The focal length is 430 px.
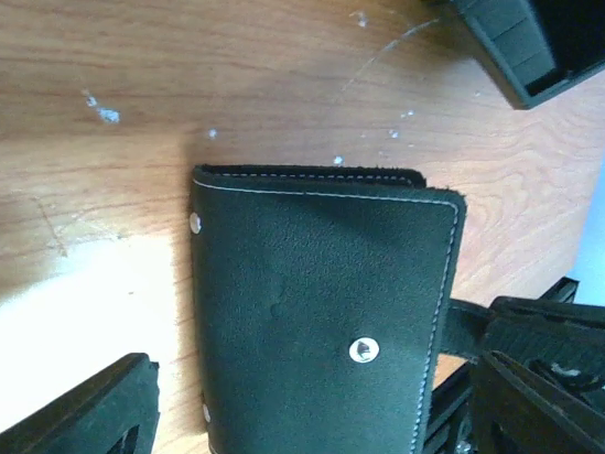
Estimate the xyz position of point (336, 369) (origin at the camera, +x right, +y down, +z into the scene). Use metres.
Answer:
(0.011, 0.046, 0.140)

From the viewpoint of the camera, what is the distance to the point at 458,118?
0.246 m

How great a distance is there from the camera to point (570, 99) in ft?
1.287

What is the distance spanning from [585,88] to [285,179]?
1.400 feet

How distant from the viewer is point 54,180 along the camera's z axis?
10.5 cm

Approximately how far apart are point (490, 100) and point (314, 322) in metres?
0.209

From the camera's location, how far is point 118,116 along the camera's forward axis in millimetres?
112

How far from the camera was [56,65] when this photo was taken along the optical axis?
0.099m

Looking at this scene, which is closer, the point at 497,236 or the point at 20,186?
the point at 20,186

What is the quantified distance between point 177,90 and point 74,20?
30mm

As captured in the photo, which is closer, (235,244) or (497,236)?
(235,244)

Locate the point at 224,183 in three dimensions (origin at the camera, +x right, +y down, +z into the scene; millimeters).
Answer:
(-22, -13, 124)

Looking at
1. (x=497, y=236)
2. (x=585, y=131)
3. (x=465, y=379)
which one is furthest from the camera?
(x=585, y=131)

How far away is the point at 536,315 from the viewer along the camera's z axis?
0.128 m

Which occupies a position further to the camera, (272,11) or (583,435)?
(272,11)

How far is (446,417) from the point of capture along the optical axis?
1.229 feet

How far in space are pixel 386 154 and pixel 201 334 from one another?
0.387 ft

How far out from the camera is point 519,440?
0.078 metres

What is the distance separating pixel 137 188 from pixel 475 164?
0.227 meters

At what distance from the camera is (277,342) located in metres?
0.137

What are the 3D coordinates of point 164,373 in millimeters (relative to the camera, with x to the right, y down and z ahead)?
(-46, 49, 145)

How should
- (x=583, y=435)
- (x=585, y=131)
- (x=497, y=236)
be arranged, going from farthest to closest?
(x=585, y=131)
(x=497, y=236)
(x=583, y=435)
